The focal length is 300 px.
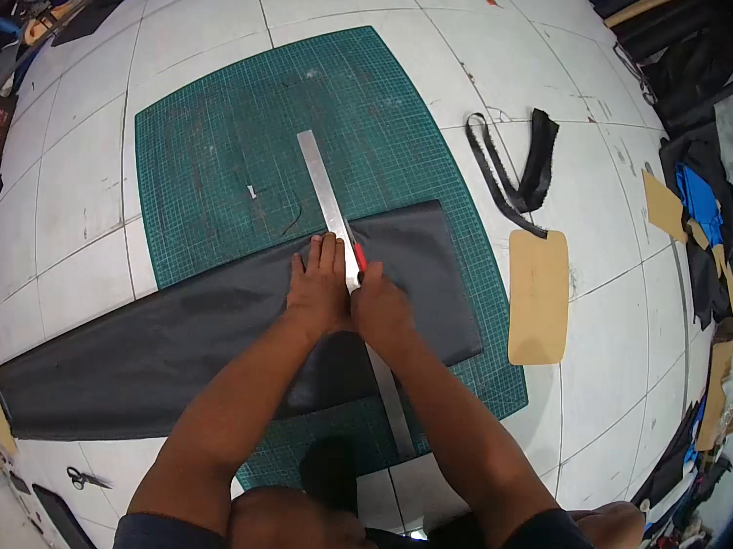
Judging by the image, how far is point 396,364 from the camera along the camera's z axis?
0.342 m

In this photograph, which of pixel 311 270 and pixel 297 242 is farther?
pixel 297 242

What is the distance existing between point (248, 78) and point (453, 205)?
48.8 centimetres

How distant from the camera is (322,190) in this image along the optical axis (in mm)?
489

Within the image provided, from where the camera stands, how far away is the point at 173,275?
18.28 inches

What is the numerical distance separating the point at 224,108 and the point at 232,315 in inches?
16.22

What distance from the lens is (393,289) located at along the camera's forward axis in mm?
398

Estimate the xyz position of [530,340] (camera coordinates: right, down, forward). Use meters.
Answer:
(0.318, 0.123, 0.508)

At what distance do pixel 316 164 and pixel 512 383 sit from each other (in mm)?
540

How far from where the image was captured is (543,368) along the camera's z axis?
509 mm

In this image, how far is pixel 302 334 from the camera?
0.325 m

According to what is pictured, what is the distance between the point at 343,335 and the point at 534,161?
0.511 meters

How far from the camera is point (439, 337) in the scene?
0.475 metres

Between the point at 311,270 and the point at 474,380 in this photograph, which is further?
the point at 474,380

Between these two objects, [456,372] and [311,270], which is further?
[456,372]

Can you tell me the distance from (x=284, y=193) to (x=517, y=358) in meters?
0.522

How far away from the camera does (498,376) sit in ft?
1.632

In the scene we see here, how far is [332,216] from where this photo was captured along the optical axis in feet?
1.598

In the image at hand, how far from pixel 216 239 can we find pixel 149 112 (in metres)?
0.382

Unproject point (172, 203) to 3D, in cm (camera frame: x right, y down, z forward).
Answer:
(-36.3, -13.9, 47.1)

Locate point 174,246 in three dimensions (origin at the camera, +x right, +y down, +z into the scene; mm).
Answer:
(-348, -54, 466)
